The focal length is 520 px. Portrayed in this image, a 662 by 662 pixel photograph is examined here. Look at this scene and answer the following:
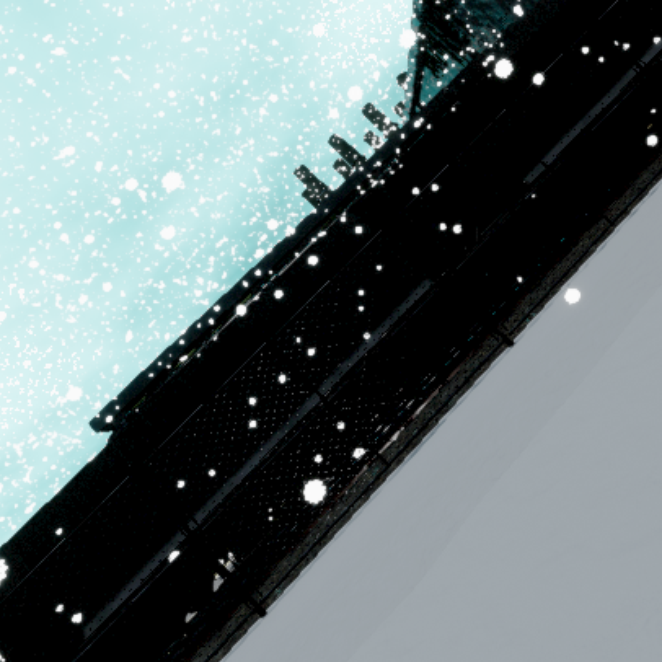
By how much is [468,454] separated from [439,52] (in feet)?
120

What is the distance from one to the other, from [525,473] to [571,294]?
6.78 feet

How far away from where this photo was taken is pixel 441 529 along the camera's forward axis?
11.7 ft

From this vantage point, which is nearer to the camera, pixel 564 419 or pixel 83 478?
pixel 564 419

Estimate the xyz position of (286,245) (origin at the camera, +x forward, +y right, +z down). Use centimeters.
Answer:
(2982, -242, -495)

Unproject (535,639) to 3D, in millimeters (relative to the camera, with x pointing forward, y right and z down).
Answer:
(1131, 442, 656)

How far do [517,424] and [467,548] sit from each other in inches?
82.0

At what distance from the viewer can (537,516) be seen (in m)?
1.56

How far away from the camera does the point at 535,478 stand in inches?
71.8

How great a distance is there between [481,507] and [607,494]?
2.72 feet

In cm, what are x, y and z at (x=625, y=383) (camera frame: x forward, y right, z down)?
(176, 104, 19)

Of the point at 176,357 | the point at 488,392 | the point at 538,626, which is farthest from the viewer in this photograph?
the point at 176,357

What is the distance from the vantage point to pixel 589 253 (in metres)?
6.46

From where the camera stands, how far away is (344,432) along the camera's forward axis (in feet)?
61.3

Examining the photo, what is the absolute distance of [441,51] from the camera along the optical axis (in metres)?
33.6

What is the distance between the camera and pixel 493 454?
148 inches

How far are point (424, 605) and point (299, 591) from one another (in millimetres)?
4055

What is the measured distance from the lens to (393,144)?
1181 inches

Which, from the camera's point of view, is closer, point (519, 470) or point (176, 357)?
point (519, 470)

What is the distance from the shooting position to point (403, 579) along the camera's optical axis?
356cm

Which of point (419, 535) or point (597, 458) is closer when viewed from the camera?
point (597, 458)

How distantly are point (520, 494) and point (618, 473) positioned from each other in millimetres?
548

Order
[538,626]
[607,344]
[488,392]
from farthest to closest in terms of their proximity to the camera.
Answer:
1. [488,392]
2. [607,344]
3. [538,626]
